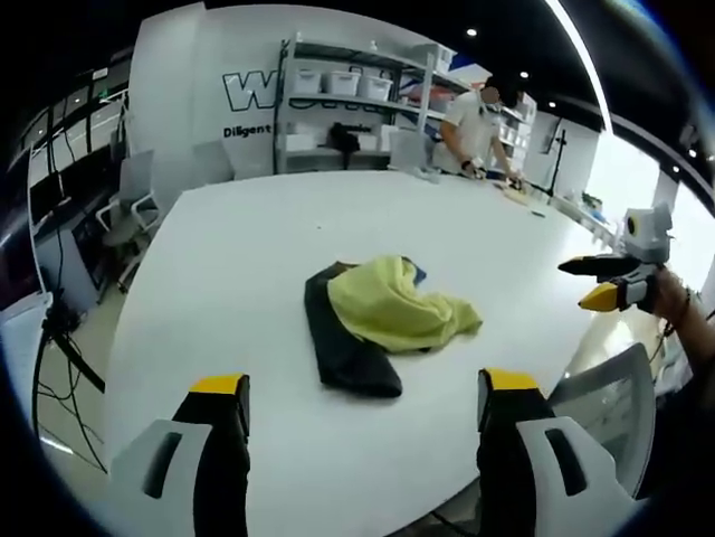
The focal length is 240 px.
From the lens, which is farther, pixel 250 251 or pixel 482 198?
pixel 482 198

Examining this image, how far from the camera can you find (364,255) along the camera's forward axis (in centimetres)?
50.3

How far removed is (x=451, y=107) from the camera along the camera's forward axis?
1.29m

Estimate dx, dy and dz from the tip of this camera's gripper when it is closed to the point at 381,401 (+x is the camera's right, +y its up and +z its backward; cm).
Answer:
(2.4, -10.7, -12.4)

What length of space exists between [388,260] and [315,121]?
102.93 inches

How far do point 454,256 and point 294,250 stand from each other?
371mm

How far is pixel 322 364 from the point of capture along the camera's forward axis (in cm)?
26.3

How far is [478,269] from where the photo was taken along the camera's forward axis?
1.675ft

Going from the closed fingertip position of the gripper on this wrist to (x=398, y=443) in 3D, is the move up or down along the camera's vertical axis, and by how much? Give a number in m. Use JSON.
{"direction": "down", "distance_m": 0.140}

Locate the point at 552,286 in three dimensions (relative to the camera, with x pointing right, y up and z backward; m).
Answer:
(0.510, -0.051, -0.487)

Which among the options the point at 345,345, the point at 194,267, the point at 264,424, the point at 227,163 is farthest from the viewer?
the point at 227,163

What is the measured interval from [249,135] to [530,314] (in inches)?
107.74

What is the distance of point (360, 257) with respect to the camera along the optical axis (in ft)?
1.62

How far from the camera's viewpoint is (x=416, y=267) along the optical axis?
47.0 cm

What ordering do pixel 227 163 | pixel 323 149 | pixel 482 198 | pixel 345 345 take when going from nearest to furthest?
pixel 345 345
pixel 482 198
pixel 227 163
pixel 323 149

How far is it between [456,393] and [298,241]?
1.436 feet

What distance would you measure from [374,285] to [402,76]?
3321mm

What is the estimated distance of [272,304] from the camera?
357 millimetres

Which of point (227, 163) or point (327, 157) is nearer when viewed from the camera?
point (227, 163)

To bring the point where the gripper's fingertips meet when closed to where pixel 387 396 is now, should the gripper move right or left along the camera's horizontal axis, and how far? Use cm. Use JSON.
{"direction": "right", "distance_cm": 3.1}

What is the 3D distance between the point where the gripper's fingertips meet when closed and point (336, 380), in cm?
14.8

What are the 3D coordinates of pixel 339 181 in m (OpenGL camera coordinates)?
(-0.103, 0.367, -0.960)

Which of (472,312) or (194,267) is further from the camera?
(194,267)

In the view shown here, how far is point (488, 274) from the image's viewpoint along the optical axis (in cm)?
49.7

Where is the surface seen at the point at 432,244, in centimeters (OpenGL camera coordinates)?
(17.7, 6.0, -58.4)

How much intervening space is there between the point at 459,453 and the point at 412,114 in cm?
347.0

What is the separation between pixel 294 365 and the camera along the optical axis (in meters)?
0.28
